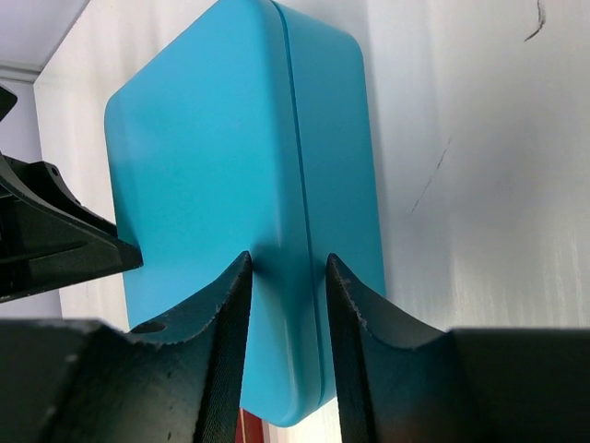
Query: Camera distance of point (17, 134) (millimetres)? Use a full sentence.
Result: The distance between the lens and point (17, 134) is 677 mm.
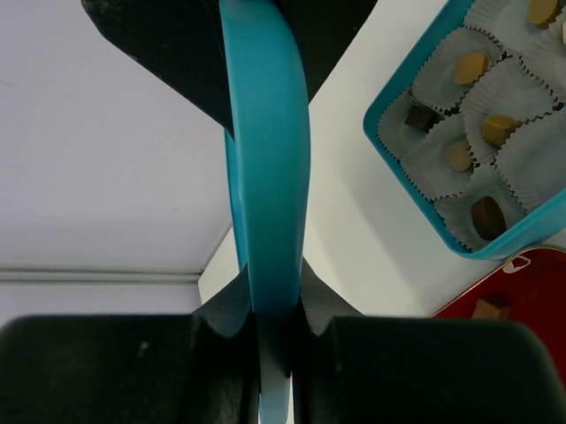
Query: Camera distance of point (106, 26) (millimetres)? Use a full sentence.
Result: The distance between the lens and point (106, 26) is 69 mm.
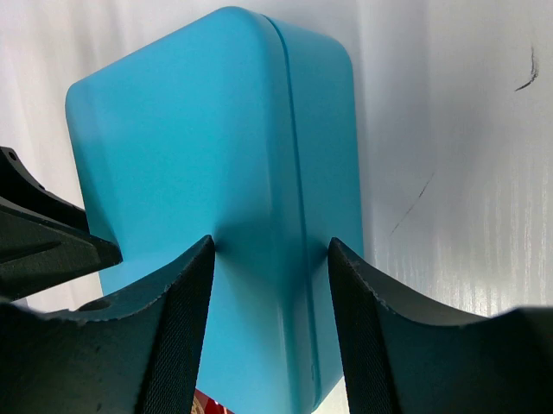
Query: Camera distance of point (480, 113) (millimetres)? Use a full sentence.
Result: The distance between the lens and point (480, 113) is 135 mm.
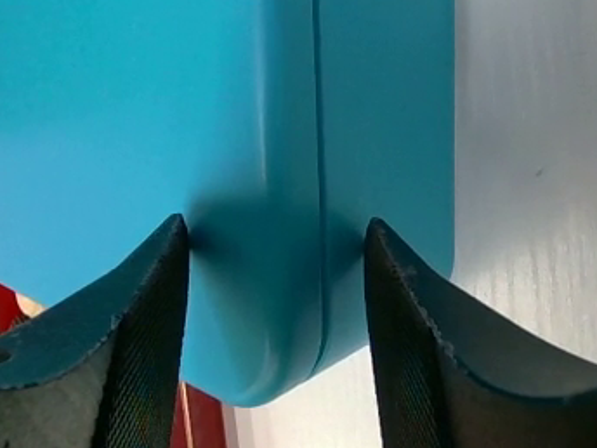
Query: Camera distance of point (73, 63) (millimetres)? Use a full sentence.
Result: The distance between the lens and point (73, 63) is 171 mm.
